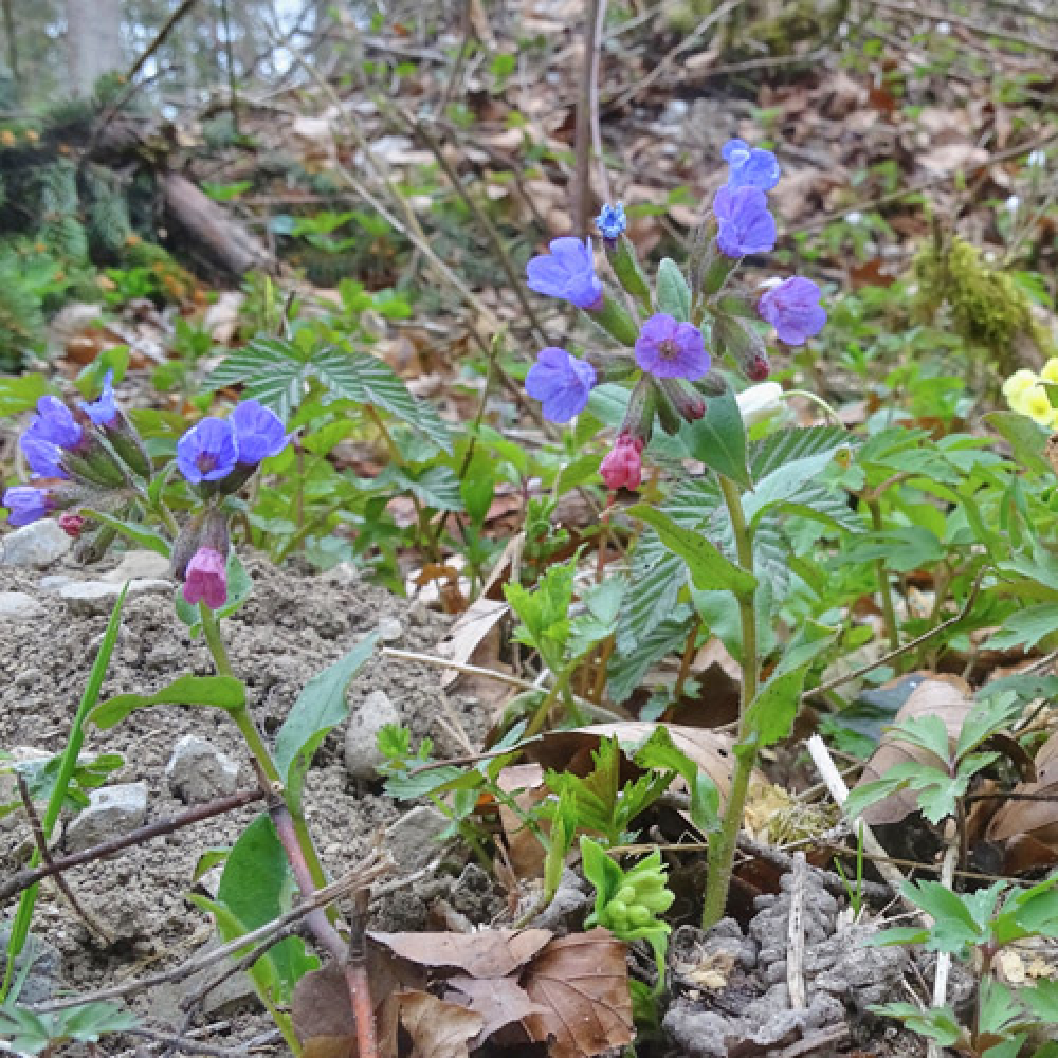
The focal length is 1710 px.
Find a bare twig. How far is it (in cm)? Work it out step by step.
Position in the image: (233, 944)
Edge pixels: (34, 1012), (390, 864)
Span in the image = √((390 − 34)² + (1012 − 864)²) = 386 px
True span ≈ 8.1 cm
Depth = focal length × true span / span in the image = 1710 × 8.1 / 386 = 35.9 cm
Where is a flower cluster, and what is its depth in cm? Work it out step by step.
Position in the image: (669, 314)
Edge pixels: (551, 420), (779, 174)
Span in the image = √((779 − 551)² + (420 − 174)²) = 335 px
True span ≈ 7.8 cm
Depth = focal length × true span / span in the image = 1710 × 7.8 / 335 = 39.8 cm
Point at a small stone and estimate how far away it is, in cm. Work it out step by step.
Position in the image: (106, 593)
Edge pixels: (62, 599), (172, 585)
Span in the image = √((172 − 62)² + (599 − 585)²) = 111 px
True span ≈ 3.3 cm
Depth = focal length × true span / span in the image = 1710 × 3.3 / 111 = 50.8 cm
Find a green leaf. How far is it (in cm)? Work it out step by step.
Position in the image: (263, 900)
Edge pixels: (246, 828), (288, 997)
Span in the image = √((288 − 246)² + (997 − 828)²) = 174 px
True span ≈ 3.9 cm
Depth = focal length × true span / span in the image = 1710 × 3.9 / 174 = 38.3 cm
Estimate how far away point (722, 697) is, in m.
0.528
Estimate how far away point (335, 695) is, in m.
0.394
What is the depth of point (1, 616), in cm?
51.5
